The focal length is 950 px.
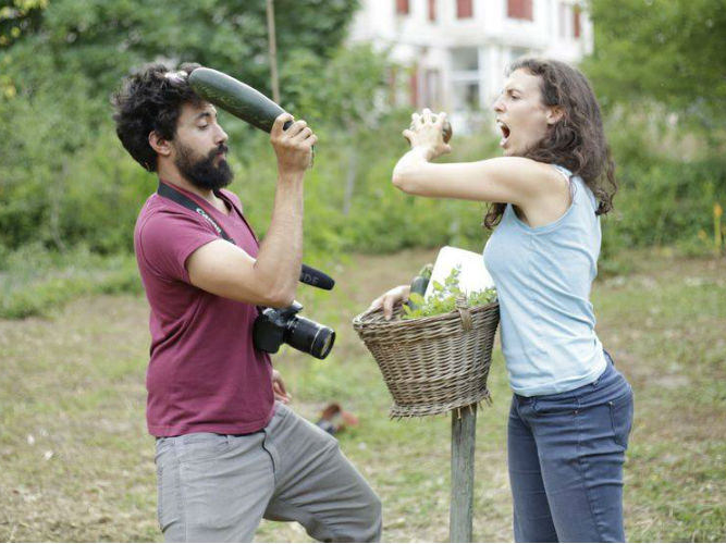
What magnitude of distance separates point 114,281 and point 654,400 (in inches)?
236

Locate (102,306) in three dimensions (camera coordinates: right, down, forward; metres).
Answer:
(-2.61, 0.34, 9.48)

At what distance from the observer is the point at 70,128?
11.9 m

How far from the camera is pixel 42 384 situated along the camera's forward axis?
22.3 ft

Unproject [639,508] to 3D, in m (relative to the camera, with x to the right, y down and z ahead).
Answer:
(1.35, 1.15, 4.62)

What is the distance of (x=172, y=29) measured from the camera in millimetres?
16354

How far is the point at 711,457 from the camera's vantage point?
5.18m

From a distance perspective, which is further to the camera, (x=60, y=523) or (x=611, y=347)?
(x=611, y=347)

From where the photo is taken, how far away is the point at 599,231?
2.81 metres

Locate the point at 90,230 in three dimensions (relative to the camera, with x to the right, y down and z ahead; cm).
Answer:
(-343, -53, 1190)

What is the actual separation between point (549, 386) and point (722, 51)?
8.95 meters

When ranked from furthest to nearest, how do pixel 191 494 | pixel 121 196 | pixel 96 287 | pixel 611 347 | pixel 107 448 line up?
1. pixel 121 196
2. pixel 96 287
3. pixel 611 347
4. pixel 107 448
5. pixel 191 494

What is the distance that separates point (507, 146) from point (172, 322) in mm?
1108

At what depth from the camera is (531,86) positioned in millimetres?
2710

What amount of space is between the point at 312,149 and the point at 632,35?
9.33 meters

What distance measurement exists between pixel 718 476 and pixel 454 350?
112 inches

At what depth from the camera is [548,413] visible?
261cm

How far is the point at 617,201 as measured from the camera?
1190 centimetres

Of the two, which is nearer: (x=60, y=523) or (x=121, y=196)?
(x=60, y=523)

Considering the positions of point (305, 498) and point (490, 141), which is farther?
point (490, 141)

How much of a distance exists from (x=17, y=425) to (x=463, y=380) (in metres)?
4.00

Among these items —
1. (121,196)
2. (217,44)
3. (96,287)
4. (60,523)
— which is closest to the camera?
(60,523)

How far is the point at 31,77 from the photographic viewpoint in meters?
13.9
